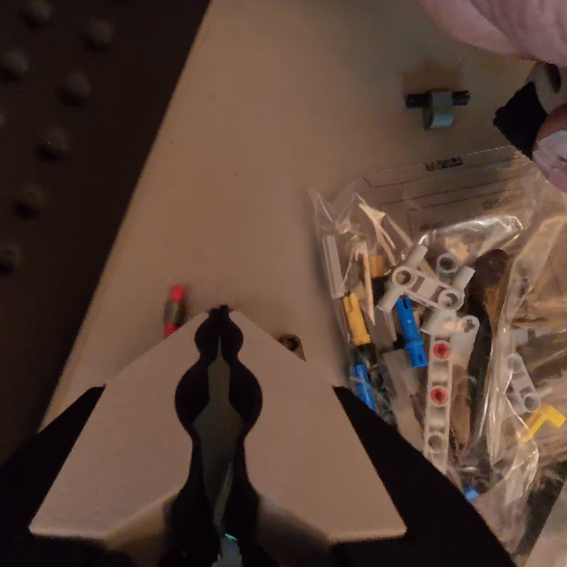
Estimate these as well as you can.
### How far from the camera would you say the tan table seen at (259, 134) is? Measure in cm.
17.4 cm

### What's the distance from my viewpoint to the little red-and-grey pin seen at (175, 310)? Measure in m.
0.147 m

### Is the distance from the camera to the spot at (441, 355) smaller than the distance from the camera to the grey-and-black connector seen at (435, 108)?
yep

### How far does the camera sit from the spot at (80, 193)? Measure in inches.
5.4 in

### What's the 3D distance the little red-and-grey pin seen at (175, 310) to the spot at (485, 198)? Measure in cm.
12.9 cm

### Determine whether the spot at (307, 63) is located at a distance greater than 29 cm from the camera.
nope

